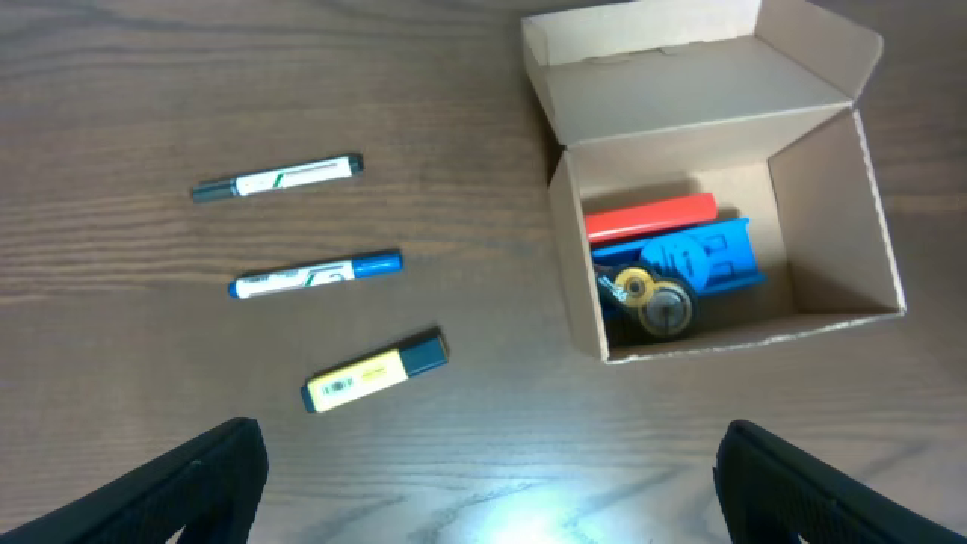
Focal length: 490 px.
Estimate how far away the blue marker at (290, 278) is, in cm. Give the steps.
True span: about 14.0 cm
Edge pixels: (228, 289), (402, 259)
Span in pixels = sqrt((402 - 228)^2 + (289 - 259)^2) = 177 px
Distance = focal length * true span / span in pixels = 490 * 14.0 / 177 = 38.8 cm
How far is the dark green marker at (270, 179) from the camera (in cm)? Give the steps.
True span: about 14.0 cm
Edge pixels: (193, 194), (361, 163)
Span in pixels = sqrt((361 - 193)^2 + (194 - 163)^2) = 171 px
Distance = focal length * true span / span in pixels = 490 * 14.0 / 171 = 40.1 cm
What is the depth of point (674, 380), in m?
0.39
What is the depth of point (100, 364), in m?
0.39
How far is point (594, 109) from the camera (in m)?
0.34
